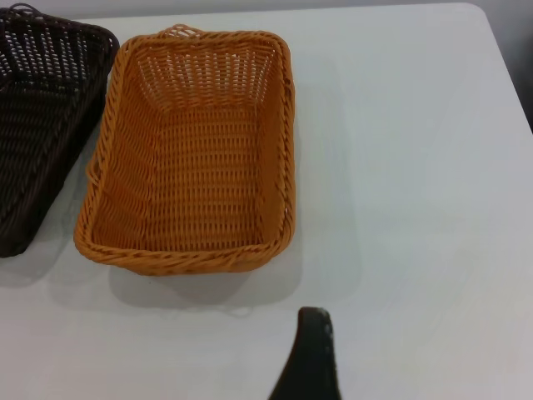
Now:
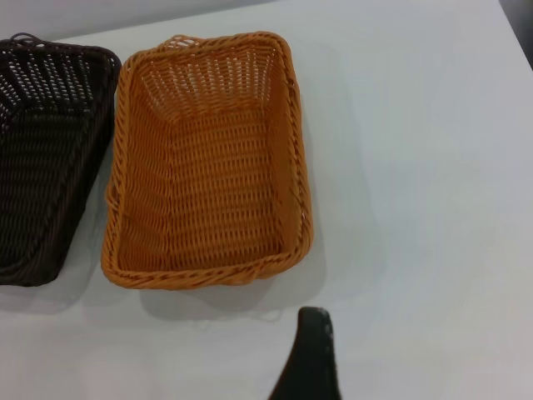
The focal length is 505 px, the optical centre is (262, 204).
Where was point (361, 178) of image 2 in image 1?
[346, 186]
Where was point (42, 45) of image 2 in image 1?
[42, 18]
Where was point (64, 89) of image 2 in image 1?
[58, 66]
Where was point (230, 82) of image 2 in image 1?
[226, 78]
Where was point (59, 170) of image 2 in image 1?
[42, 144]
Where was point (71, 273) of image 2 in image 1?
[40, 248]
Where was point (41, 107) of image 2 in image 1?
[31, 82]
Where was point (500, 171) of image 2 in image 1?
[482, 194]
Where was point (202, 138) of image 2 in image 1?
[192, 130]
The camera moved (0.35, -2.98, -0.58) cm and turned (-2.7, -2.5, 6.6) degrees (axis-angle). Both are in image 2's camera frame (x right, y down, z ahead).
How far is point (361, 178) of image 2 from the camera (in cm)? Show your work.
Match in image 1: (346, 186)
Lens distortion: small
Corrected for the turn = (346, 186) rotated by (2.7, 2.5, -6.6) degrees = (365, 151)
Parallax in y = 151 - 178 = -27 px
Pixels from centre = 151 - 204 = -53 px
Depth = (focal length * move down - pixels from centre * move ahead) / parallax = (505 * (-2.98) - (-53) * (-0.58)) / (-27) = (-1504.9 - 30.74) / (-27) = -1535.64 / (-27) = 56.9 cm
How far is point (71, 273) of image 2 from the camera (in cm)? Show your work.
Match in image 1: (40, 248)
Lens distortion: small
Corrected for the turn = (40, 248) rotated by (2.7, 2.5, -6.6) degrees = (72, 247)
Parallax in y = 247 - 273 = -26 px
Pixels from centre = 247 - 204 = 43 px
Depth = (focal length * move down - pixels from centre * move ahead) / parallax = (505 * (-2.98) - 43 * (-0.58)) / (-26) = (-1504.9 - (-24.94)) / (-26) = -1479.96 / (-26) = 56.9 cm
